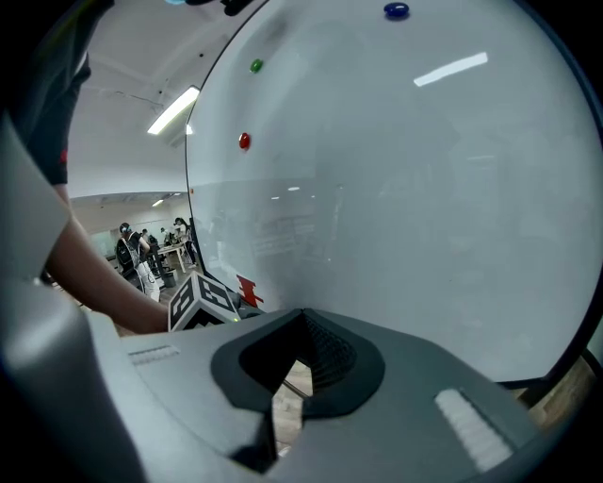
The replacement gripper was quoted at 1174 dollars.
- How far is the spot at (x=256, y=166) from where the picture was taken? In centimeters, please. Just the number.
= 23.2
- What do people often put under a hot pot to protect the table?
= A trivet
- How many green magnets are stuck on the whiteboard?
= Just one
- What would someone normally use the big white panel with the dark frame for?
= It's normally used for writing and drawing with dry-erase markers that can be wiped off.
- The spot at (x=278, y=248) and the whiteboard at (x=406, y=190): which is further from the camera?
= spot at (x=278, y=248)
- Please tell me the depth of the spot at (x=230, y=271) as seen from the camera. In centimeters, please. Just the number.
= 44.9
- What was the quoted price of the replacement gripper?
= 1174 dollars
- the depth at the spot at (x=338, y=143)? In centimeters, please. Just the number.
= 13.7
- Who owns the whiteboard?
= I can't tell from the photo who owns it.
